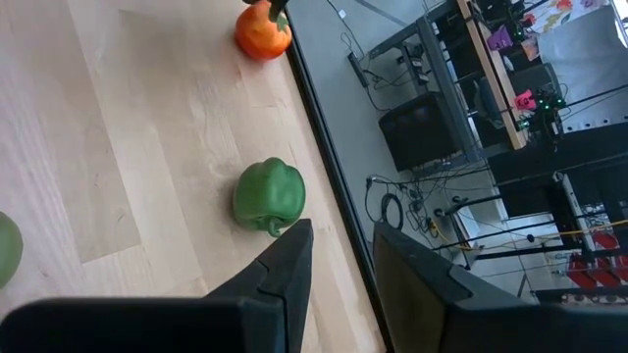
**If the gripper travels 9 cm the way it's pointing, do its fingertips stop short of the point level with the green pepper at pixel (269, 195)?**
Yes

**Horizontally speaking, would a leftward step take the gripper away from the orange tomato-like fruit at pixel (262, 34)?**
No

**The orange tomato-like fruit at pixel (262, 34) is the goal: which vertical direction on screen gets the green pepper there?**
Up

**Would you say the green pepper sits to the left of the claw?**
Yes

